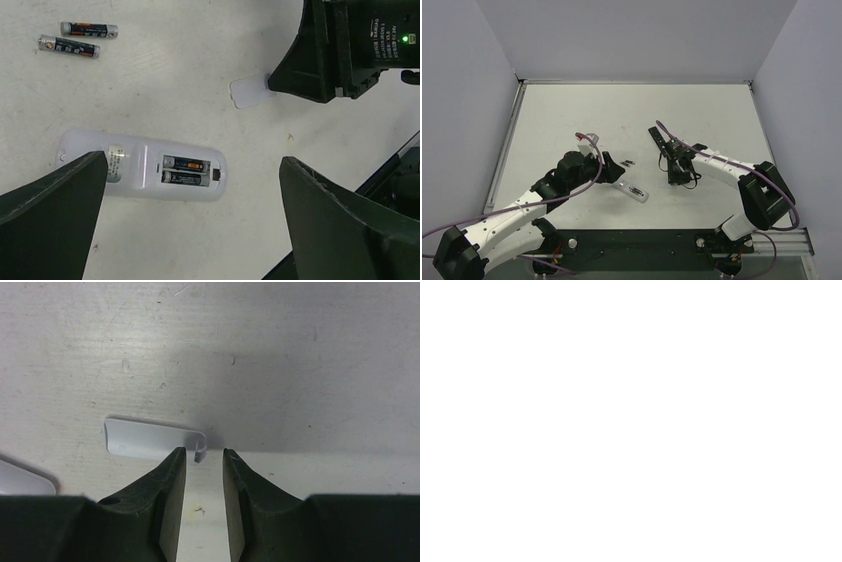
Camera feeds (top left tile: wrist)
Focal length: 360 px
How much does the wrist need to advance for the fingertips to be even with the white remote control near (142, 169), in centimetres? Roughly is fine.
6 centimetres
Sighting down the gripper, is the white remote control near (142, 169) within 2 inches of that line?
nope
